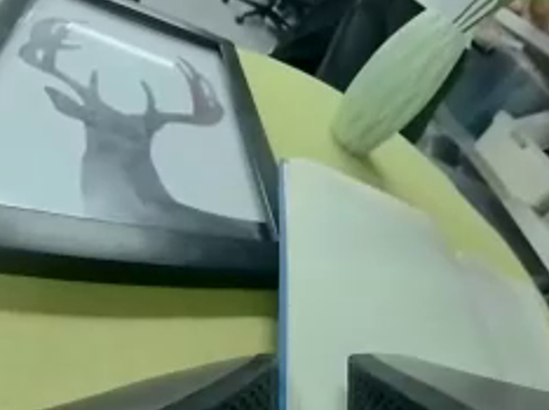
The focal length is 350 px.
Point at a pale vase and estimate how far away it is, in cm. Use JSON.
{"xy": [418, 57], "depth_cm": 23.9}
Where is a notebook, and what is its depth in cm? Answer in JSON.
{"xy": [346, 303], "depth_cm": 14.1}
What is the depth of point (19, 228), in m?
0.088
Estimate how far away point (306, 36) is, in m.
1.327
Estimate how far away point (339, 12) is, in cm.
123.3
